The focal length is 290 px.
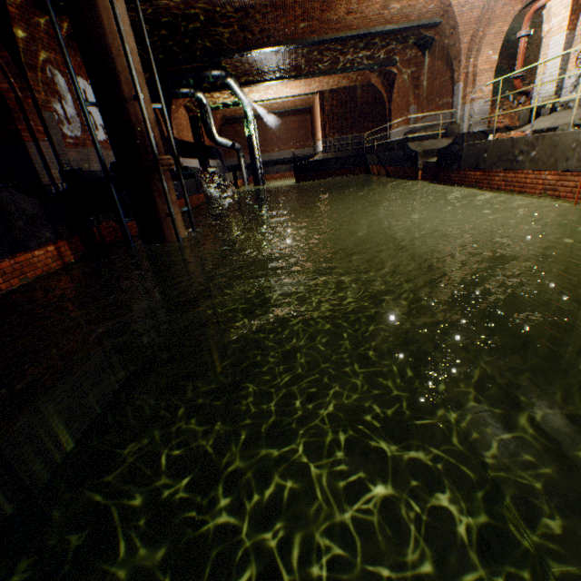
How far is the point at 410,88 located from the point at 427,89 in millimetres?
1516

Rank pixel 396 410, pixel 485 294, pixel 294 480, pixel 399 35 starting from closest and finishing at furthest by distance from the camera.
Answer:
pixel 294 480 < pixel 396 410 < pixel 485 294 < pixel 399 35

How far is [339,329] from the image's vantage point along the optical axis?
10.0m

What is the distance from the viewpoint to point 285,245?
20.3 meters

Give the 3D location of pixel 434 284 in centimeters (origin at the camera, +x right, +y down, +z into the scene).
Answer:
(525, -22, 1061)

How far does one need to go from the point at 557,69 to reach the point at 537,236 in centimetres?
507

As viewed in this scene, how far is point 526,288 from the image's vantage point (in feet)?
22.3

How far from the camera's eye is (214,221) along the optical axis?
1694 cm

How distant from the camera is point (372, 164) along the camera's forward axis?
18359 millimetres

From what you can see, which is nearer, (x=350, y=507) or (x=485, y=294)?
(x=350, y=507)

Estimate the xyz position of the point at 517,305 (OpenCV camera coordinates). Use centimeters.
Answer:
(559, 37, 714)

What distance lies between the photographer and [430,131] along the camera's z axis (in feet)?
49.7

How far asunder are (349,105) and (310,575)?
24.1m

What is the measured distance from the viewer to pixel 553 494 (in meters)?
4.45

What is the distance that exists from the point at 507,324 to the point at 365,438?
470 centimetres

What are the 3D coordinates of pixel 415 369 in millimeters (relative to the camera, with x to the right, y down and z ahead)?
(3256, 2048, 7578)

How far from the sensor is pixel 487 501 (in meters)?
4.62

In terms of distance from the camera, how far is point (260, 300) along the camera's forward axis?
1263cm

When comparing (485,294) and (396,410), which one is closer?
(396,410)

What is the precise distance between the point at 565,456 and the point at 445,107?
571 inches

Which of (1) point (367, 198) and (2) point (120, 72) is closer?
(2) point (120, 72)

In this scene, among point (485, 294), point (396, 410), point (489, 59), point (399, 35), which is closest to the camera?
point (396, 410)

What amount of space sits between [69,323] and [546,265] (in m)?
9.83
